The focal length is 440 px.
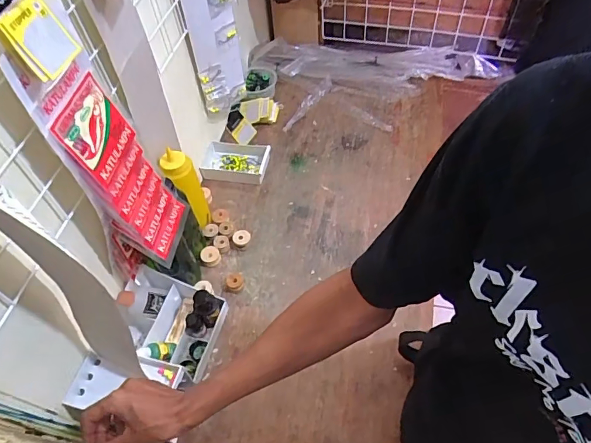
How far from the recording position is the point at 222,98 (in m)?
0.933

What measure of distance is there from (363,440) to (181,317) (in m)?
0.358

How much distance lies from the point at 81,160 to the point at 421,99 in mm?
824

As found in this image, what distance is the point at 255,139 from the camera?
1.023 metres

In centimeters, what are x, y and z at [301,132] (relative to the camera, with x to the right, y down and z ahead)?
(1.3, -21.1, 105.2)

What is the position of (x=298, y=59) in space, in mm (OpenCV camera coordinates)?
(7, -416, 1135)

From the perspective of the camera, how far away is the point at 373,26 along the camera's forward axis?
1.222 meters

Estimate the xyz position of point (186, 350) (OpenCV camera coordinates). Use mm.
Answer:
(-180, 213, 729)

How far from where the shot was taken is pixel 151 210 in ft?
2.045

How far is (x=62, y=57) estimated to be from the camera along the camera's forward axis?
0.432 m

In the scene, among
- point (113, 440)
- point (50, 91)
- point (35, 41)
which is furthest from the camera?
point (113, 440)

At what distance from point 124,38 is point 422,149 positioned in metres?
0.653

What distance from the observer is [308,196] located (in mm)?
918

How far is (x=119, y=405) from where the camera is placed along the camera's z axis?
20.41 inches

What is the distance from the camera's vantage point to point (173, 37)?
2.449 feet

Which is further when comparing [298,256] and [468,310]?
[298,256]

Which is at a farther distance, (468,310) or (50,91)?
(468,310)

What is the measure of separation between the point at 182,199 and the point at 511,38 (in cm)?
94.3

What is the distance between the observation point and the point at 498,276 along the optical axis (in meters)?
0.317

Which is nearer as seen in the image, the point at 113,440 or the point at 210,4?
the point at 113,440

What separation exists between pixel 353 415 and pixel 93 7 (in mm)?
648

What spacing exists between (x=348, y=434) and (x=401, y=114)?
71.3cm

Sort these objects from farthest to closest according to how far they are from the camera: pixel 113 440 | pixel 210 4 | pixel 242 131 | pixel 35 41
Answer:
pixel 242 131 > pixel 210 4 > pixel 113 440 > pixel 35 41
